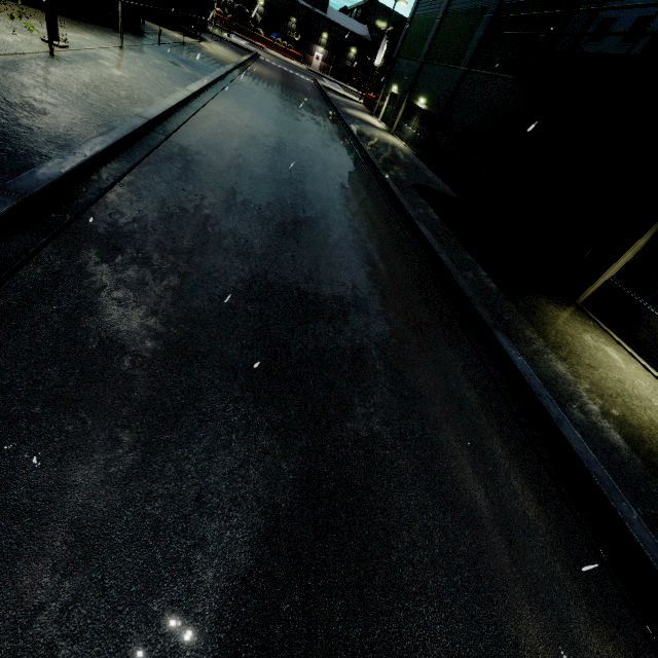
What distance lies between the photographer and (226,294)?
180 inches

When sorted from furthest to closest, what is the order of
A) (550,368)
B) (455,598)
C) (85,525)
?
(550,368)
(455,598)
(85,525)

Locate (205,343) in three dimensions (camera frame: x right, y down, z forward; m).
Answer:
(-1.43, 0.17, 3.79)

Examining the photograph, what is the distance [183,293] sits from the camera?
4.28 meters

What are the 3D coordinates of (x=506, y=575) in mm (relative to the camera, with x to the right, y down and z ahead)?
(1660, 2305, 3080)

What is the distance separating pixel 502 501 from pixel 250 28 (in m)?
75.2

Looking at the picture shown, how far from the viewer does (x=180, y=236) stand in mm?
5203

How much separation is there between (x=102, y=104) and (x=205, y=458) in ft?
34.6

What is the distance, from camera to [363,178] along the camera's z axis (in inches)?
499

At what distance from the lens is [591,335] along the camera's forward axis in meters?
8.58

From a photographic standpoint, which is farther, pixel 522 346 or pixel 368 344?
pixel 522 346

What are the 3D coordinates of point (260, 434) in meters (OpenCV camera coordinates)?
(-0.67, 1.03, 3.21)

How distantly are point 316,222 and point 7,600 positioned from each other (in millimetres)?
7236

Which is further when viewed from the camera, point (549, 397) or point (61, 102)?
point (61, 102)

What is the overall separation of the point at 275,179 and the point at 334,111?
20.2m

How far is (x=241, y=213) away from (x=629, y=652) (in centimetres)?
779

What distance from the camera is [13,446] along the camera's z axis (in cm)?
242

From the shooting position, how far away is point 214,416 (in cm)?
317

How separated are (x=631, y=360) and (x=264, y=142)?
41.1ft

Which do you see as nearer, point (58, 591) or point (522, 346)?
point (58, 591)

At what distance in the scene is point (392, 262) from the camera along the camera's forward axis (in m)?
7.59

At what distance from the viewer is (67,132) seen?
6.87m

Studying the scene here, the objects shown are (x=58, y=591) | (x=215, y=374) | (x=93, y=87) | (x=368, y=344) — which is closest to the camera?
(x=58, y=591)
